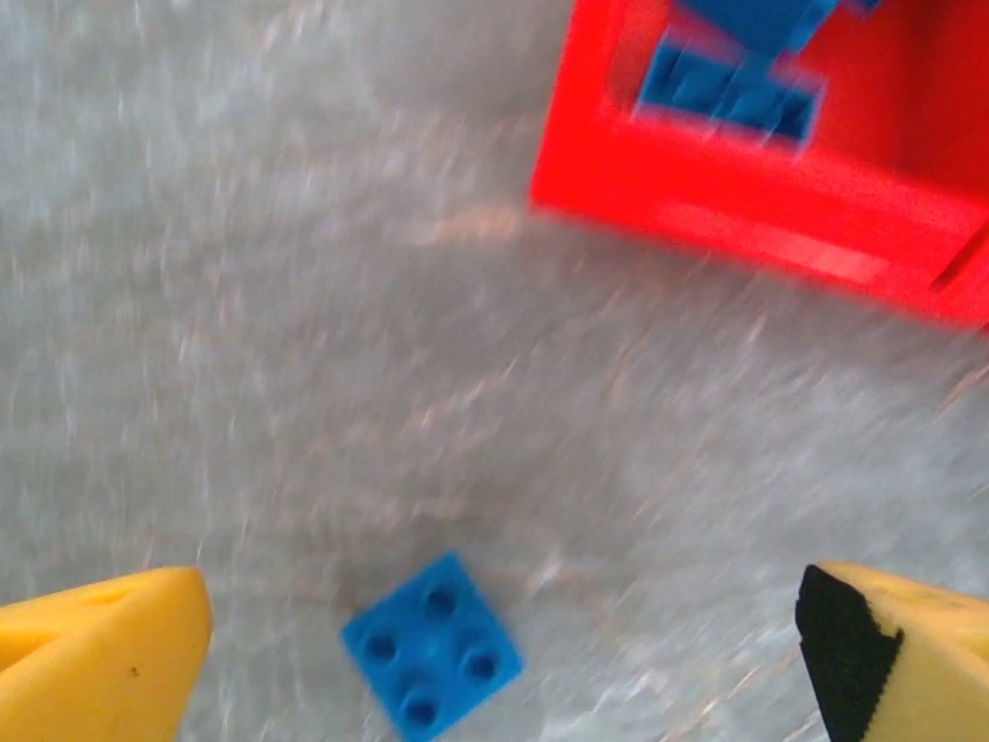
Determine how far the end effector tips are from the bright red plastic three-bin tray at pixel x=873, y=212.
A. 12.3 cm
B. 25.1 cm
C. 17.6 cm
D. 8.7 cm
-> A
Determine how far the end effector tips are from the blue lego at pixel x=688, y=81.
A. 29.1 cm
B. 57.6 cm
C. 14.7 cm
-> C
Determine how far the end effector tips are from the smooth-sided blue plastic brick at pixel x=430, y=648.
A. 5.4 cm
B. 2.8 cm
-> A
